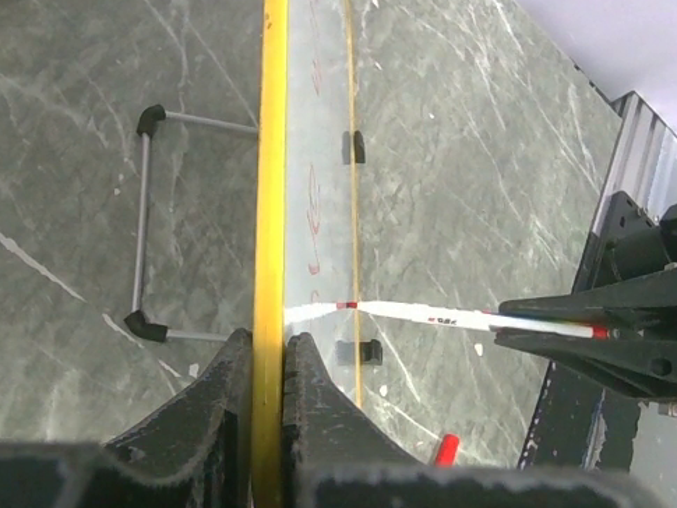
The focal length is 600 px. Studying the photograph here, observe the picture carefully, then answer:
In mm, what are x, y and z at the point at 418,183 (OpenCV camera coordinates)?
(67, -60, 525)

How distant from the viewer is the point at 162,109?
40.8 centimetres

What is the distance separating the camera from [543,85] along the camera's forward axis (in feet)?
2.273

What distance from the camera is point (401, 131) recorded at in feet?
1.759

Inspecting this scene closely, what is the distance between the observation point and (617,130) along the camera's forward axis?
751 millimetres

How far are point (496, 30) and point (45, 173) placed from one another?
1.697ft

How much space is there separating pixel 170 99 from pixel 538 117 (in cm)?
41.3

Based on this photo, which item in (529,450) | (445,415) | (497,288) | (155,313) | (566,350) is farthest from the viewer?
(497,288)

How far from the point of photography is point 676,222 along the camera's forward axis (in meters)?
0.558

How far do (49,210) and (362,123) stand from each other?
0.876 feet

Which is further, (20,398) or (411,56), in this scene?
(411,56)

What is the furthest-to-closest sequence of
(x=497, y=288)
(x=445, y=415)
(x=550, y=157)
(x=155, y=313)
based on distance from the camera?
1. (x=550, y=157)
2. (x=497, y=288)
3. (x=445, y=415)
4. (x=155, y=313)

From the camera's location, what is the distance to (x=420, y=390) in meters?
0.451

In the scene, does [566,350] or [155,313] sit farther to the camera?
[155,313]

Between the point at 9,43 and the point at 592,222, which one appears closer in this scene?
the point at 9,43

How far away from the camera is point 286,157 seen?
0.459ft

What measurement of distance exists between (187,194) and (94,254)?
3.03 inches

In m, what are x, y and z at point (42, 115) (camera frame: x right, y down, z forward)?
(-0.182, -0.086, 0.361)

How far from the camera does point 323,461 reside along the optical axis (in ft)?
0.238

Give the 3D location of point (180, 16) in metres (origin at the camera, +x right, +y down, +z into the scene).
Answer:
(-0.118, -0.177, 0.445)

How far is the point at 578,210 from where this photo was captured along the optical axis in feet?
2.117

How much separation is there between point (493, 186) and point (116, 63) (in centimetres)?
35.2

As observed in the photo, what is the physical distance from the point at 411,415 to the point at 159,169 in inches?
9.72
